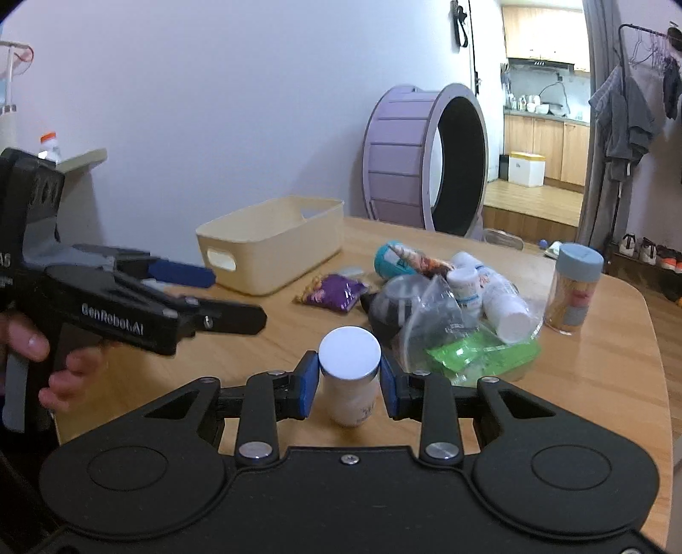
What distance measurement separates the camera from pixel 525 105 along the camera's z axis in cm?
271.7

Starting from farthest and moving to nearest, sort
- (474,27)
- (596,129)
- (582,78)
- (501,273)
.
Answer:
(582,78), (474,27), (596,129), (501,273)

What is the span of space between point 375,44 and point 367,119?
400 millimetres

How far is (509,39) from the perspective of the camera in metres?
2.48

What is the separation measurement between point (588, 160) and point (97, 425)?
2.20 m

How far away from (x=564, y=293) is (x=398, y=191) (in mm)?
979

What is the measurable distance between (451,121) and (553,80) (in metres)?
2.60

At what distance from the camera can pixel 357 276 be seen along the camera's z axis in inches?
15.11

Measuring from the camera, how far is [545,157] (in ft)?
8.96

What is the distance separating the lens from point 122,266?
193mm

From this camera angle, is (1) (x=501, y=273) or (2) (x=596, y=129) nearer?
(1) (x=501, y=273)

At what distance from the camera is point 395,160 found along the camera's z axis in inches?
44.23

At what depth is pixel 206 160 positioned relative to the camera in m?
0.85

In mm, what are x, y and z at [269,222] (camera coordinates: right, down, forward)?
(-131, -101, 506)

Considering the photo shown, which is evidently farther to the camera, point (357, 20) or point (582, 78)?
point (582, 78)

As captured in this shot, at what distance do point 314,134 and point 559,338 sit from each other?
1.13m

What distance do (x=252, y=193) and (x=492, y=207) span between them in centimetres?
166.7

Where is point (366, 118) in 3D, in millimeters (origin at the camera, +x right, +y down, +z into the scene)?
(80, -755, 1319)

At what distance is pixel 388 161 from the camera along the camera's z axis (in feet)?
3.76

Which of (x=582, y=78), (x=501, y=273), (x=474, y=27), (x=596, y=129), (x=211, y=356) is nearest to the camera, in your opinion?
(x=211, y=356)

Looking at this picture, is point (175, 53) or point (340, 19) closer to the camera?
point (175, 53)

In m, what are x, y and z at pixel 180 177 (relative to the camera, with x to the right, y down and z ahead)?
(-0.496, -0.311, 0.802)

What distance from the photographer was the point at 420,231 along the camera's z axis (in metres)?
0.54
